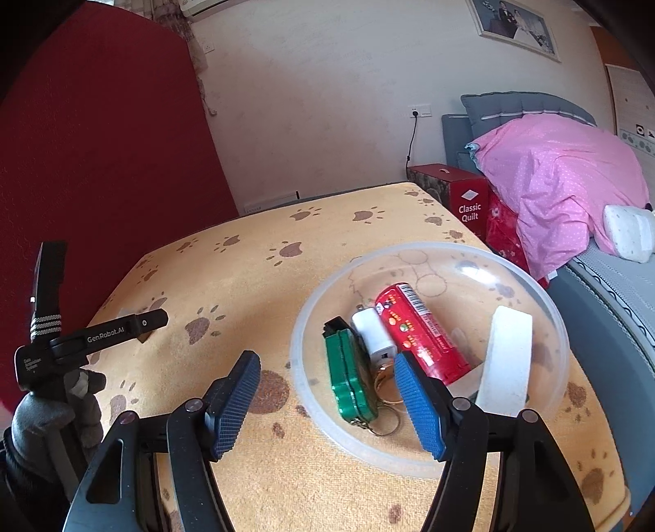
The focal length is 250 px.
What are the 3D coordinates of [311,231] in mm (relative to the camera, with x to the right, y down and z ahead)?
(-29, -97, 415)

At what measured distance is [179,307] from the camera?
0.327 m

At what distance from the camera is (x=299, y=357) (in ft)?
0.586

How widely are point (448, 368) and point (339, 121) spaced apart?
1657mm

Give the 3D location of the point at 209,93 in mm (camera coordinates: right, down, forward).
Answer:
(-789, -1293, 1161)

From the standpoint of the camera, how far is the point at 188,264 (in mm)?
440

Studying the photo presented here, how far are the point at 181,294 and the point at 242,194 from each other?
147.2cm

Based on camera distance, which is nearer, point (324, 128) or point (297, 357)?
point (297, 357)

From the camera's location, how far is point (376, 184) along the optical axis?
1.601m

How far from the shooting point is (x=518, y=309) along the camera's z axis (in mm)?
195

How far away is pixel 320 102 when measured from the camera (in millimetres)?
1284

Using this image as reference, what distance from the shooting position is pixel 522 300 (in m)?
0.198

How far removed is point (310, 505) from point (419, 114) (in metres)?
1.884

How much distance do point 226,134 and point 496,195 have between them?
1.707 metres

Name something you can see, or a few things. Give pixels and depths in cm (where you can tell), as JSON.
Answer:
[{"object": "pink quilt", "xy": [569, 180]}, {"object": "red tube", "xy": [422, 332], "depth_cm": 16.5}, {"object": "clear plastic bowl", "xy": [311, 393]}, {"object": "green tin", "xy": [350, 379], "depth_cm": 14.6}, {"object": "key ring", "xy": [387, 403]}, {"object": "white charger", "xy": [375, 336], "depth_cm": 18.2}]

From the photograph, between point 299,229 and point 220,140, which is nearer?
point 299,229

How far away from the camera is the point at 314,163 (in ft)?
4.989

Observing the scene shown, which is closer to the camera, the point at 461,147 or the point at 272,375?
the point at 272,375
